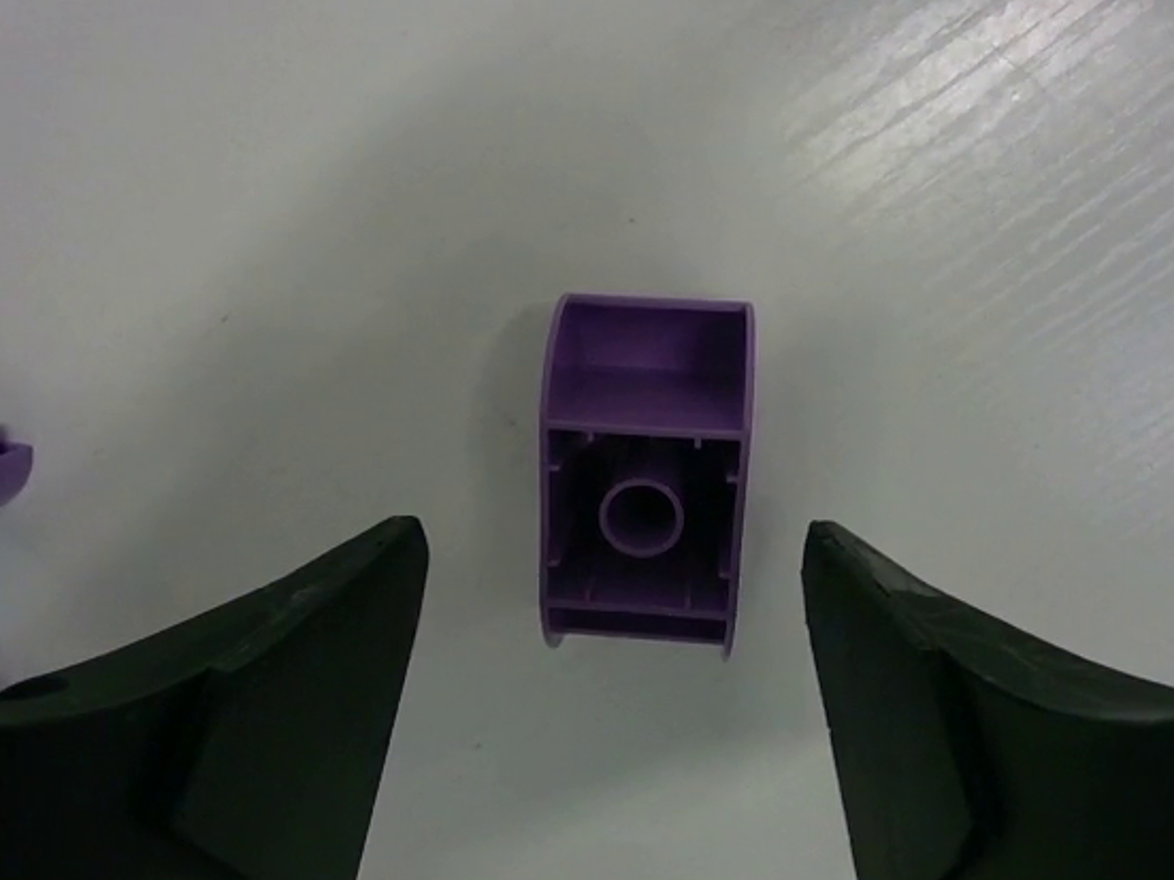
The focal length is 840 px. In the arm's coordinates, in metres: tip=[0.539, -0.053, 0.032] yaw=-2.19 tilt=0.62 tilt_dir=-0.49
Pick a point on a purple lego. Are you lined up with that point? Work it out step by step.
Purple lego: at (648, 390)
Spot straight below the gripper: (610, 537)
Offset right in the picture ≈ 0.007 m
Offset up in the picture ≈ 0.027 m
Picture right, in the arm's axes = (cos(yaw), sin(yaw)) = (cos(-2.19), sin(-2.19)) = (-0.580, -0.814)
Picture up, in the arm's axes = (-sin(yaw), cos(yaw)) = (0.814, -0.580)
Move = offset right × picture right + offset up × picture up = 0.007 × (-0.580, -0.814) + 0.027 × (0.814, -0.580) = (0.018, -0.021) m
New position = tip + move = (0.539, -0.053) + (0.018, -0.021) = (0.557, -0.074) m
Distance to move = √(0.018² + (-0.021)²) = 0.028 m
Lined up (within 0.02 m)? 0.028 ≥ 0.02, so no
